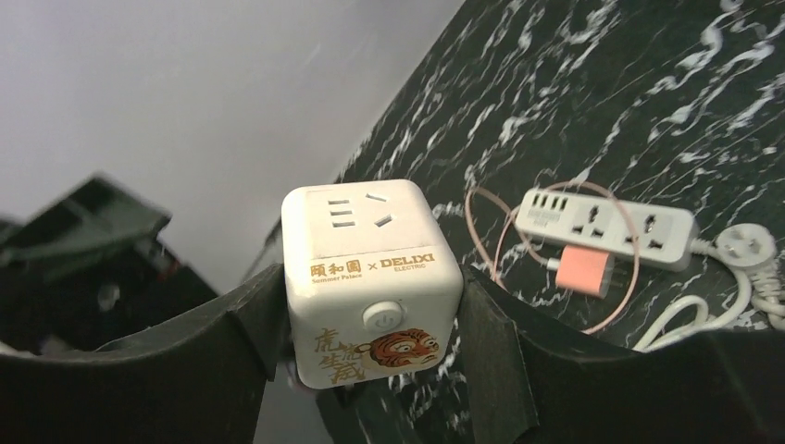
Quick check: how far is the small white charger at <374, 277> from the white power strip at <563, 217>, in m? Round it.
0.34 meters
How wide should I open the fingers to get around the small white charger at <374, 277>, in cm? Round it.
5 centimeters
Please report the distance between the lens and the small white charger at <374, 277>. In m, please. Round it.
0.12 meters
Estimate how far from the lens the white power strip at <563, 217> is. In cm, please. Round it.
41 centimeters
